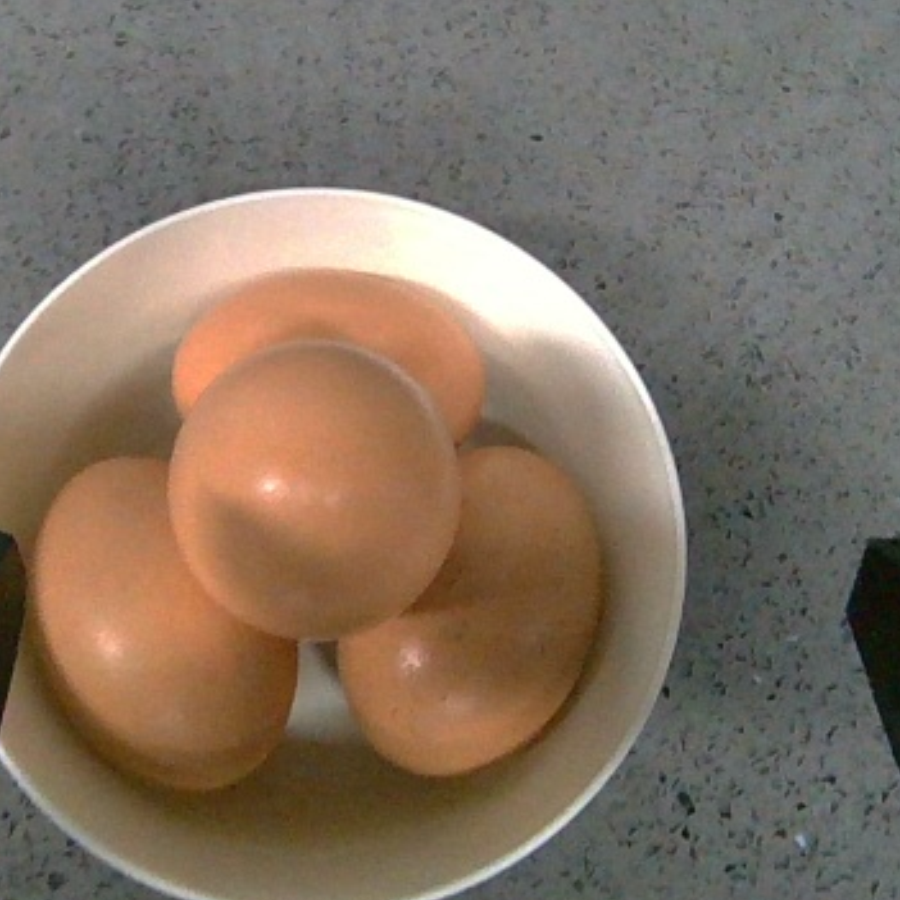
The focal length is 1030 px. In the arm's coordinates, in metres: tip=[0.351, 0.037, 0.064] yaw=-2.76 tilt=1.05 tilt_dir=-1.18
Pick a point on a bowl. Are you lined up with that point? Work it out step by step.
Bowl: at (329, 834)
Where the gripper would land if lowered straight down: (386, 697)
Gap right in the picture ≈ -0.009 m
Gap up in the picture ≈ -0.019 m
Picture right, in the arm's axes = (cos(yaw), sin(yaw)) = (cos(-2.76), sin(-2.76)) = (-0.928, -0.372)
Picture up, in the arm's axes = (-sin(yaw), cos(yaw)) = (0.372, -0.928)
Move = gap right · picture right + gap up · picture up = -0.009 · (-0.928, -0.372) + (-0.019) · (0.372, -0.928) = (0.001, 0.021) m
Goal = tip + move = (0.351, 0.037) + (0.001, 0.021) = (0.352, 0.058) m
Distance to move = √(0.001² + 0.021²) = 0.021 m
Lined up (within 0.02 m)? 0.021 ≥ 0.02, so no
